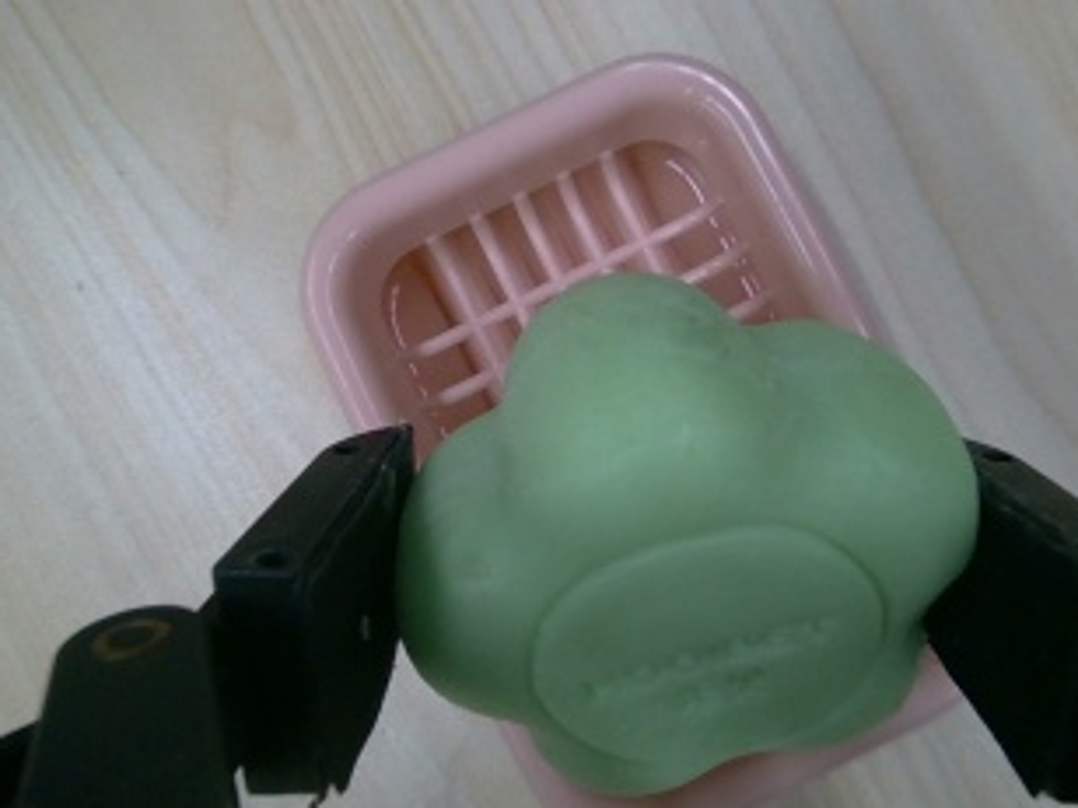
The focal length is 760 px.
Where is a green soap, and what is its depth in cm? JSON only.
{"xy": [691, 533], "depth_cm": 6.7}
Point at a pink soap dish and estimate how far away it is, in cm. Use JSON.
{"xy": [628, 176], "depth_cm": 13.3}
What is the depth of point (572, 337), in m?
0.070
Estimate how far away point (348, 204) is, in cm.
12.6
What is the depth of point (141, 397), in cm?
15.9
